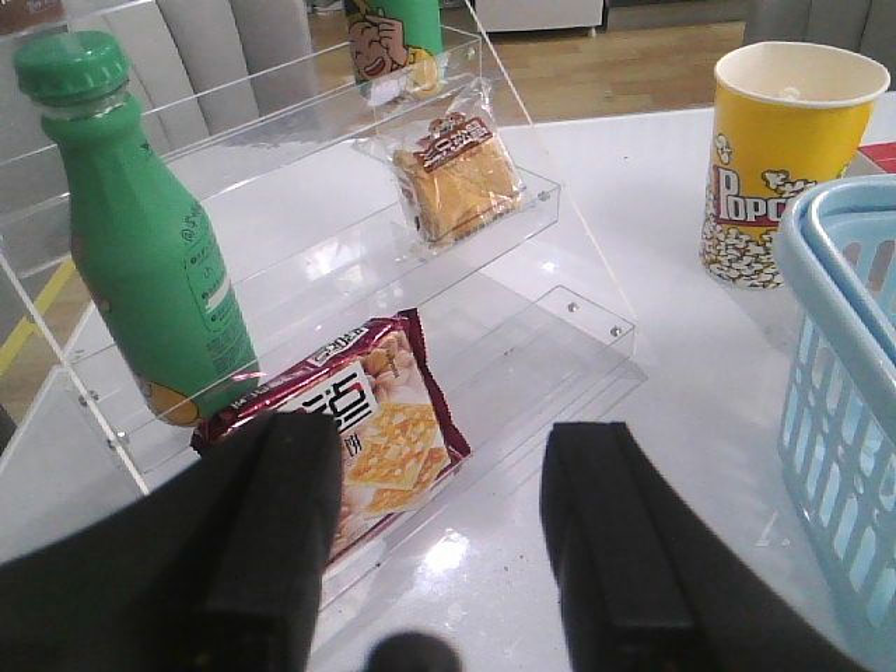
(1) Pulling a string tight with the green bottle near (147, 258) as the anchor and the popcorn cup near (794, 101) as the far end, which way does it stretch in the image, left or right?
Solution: right
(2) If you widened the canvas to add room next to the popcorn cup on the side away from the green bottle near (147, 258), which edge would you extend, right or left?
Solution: right
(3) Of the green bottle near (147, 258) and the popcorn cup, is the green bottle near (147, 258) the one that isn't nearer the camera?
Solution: no
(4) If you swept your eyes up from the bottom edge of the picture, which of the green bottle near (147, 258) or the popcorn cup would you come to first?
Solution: the green bottle
